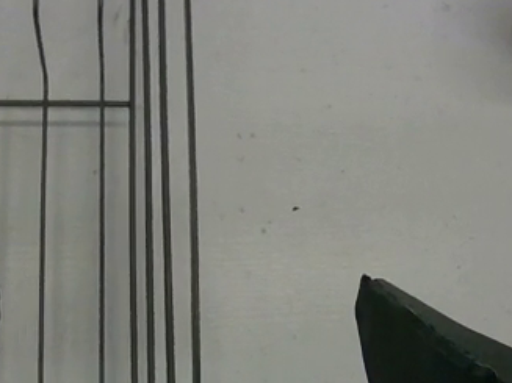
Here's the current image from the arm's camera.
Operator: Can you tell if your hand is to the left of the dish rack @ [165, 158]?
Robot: no
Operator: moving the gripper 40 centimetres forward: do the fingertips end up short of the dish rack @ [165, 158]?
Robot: no
